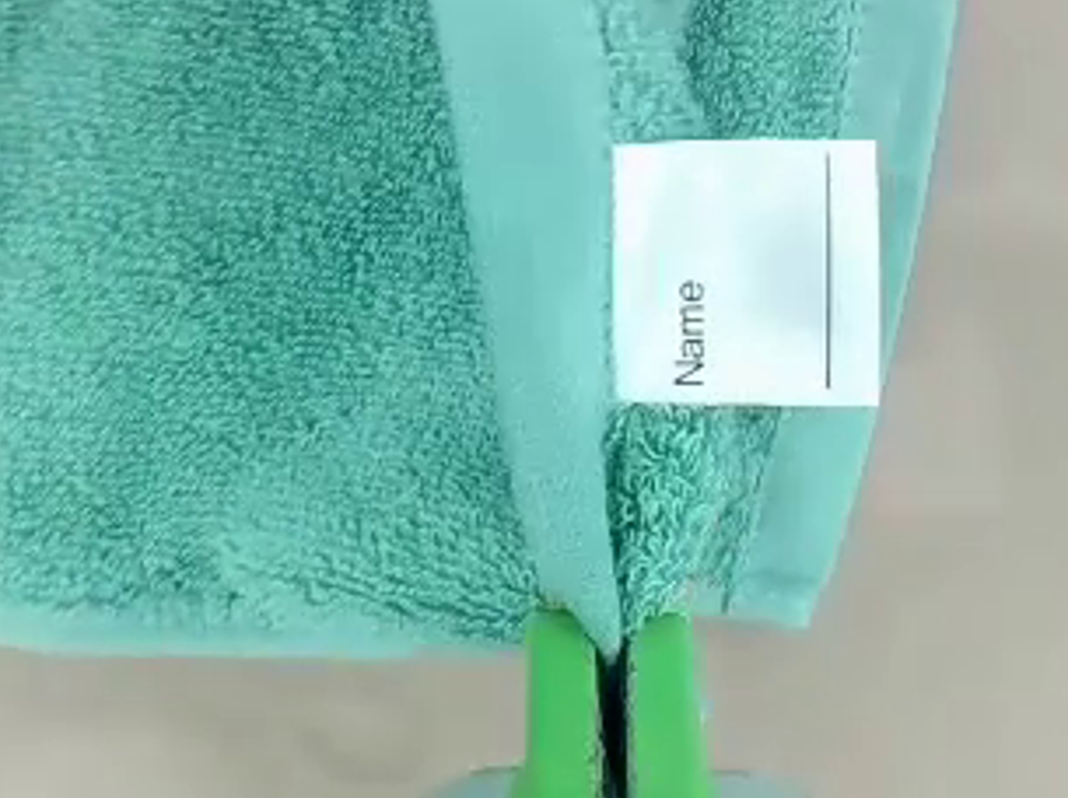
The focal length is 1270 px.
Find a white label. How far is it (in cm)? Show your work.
Position in the image: (747, 274)
Opposite edges: (614, 274), (880, 274)
Size in pixels = 880 - 614 = 266 px
Physical size ~ 3.0 cm
Depth = focal length * physical size / size in pixels = 1270 * 3.0 / 266 = 14.3 cm
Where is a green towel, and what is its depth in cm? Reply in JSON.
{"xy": [208, 155], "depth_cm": 17.8}
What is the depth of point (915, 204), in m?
0.206
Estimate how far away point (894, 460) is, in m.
0.221
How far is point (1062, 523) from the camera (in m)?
0.228
